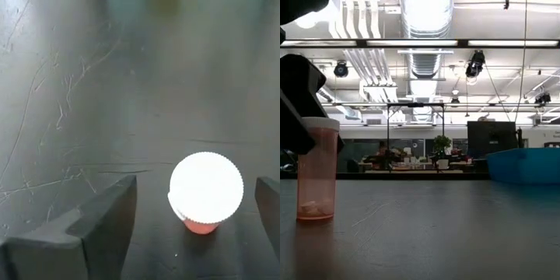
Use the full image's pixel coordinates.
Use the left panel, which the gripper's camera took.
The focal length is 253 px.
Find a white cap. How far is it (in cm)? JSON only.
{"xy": [205, 186], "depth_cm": 9.2}
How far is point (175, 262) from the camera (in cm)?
13.8
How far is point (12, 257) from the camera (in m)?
0.036
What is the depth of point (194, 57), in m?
0.202
